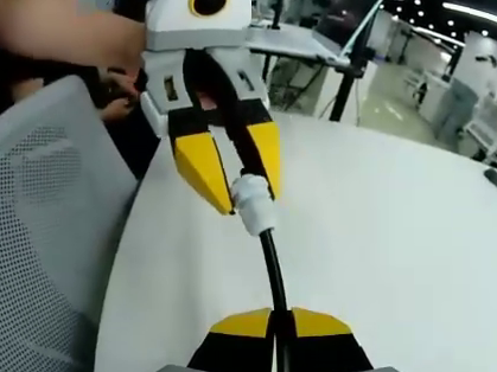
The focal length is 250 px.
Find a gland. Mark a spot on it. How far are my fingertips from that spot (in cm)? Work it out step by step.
Where the fingertips would meet: pixel (278, 302), depth ≈ 12.5 cm
Gland: pixel (255, 203), depth ≈ 12.6 cm
Ahead = object depth − fingertip depth = 12.6 − 12.5 = 0.1 cm
Right of the fingertips ≈ -1.2 cm
Down from the fingertips ≈ -5.4 cm
Straight-line distance = √(ahead² + right² + down²) = √(0.1² + (-1.2)² + (-5.4)²) = 5.5 cm
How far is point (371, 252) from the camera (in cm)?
29.0
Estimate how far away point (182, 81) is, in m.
0.151
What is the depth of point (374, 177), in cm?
42.3
